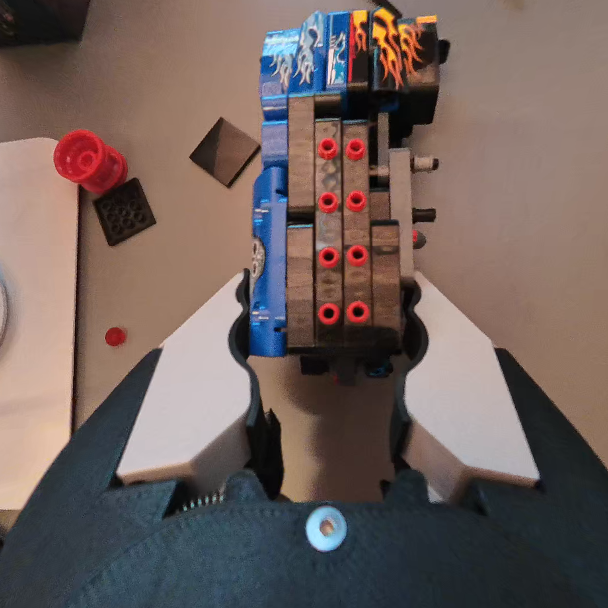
Prompt: Give me the depth of the point at column 492, row 420. In cm, please.
Response: 6.6 cm

Prompt: How far is the point at column 85, row 298 from where the picture was taken (cm)?
Response: 20.9 cm

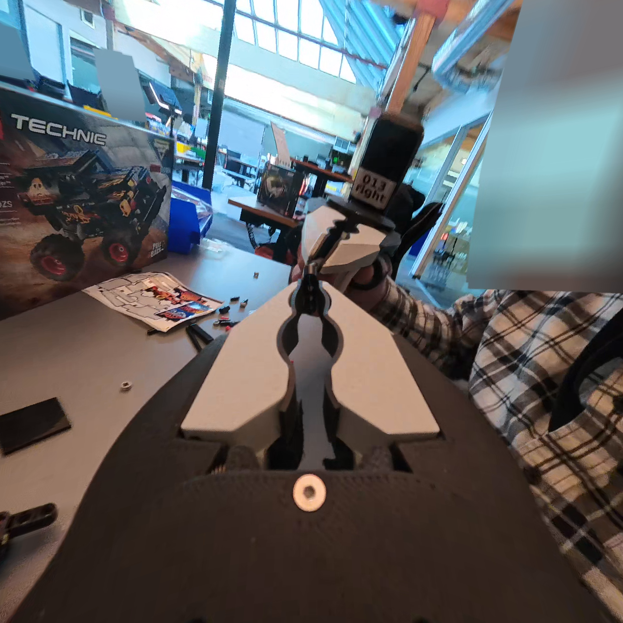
Prompt: Give me the depth of the point at column 409, row 598. In cm, please.
Response: 3.8 cm

Prompt: How far is the point at column 28, row 144 from where the picture was taken (cm)?
Response: 22.1 cm

